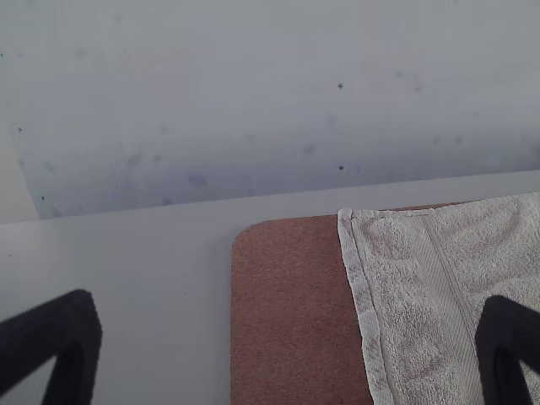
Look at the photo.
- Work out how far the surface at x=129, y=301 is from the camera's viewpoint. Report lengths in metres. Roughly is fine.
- about 0.37 metres
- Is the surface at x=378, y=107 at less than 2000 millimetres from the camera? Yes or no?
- yes
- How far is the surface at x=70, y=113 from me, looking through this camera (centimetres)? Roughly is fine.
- about 69 centimetres
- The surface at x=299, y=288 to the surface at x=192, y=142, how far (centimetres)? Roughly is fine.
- about 45 centimetres
